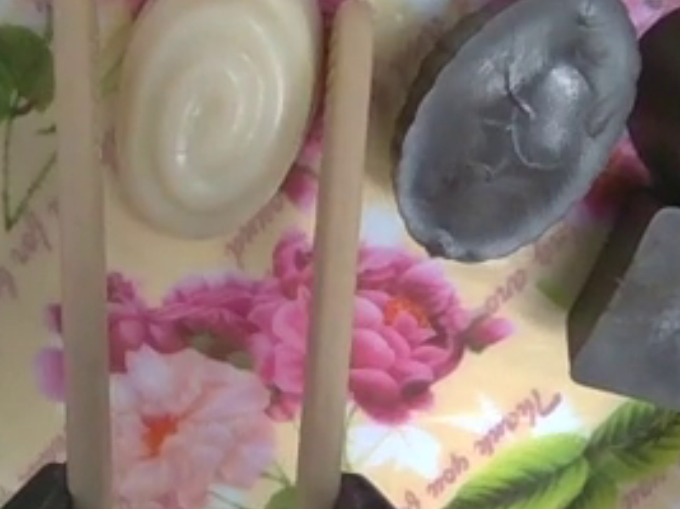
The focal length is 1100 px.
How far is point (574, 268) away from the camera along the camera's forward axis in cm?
16.5

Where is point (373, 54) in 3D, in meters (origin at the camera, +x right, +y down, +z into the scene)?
(0.004, -0.026, 0.151)

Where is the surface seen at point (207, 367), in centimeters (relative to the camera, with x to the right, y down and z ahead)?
(-2.1, 1.8, 16.7)

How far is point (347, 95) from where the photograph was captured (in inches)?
5.60

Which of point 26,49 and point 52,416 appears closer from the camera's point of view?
point 26,49

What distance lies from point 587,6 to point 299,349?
0.064 metres

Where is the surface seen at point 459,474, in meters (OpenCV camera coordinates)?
(0.019, 0.036, 0.177)

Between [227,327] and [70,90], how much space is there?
4.4 centimetres

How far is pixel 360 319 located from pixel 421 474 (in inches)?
1.18

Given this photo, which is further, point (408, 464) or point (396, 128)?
point (408, 464)

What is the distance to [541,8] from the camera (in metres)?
0.136

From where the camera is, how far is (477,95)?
0.137m

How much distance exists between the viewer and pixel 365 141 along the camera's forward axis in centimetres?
15.6

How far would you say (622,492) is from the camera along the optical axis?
175 millimetres

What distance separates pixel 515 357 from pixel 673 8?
2.12 inches

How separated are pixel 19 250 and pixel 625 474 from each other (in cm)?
10.1

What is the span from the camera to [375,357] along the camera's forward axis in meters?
0.168

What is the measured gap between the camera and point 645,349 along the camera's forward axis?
0.495 ft

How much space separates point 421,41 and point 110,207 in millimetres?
49

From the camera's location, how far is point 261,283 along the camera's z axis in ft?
0.533
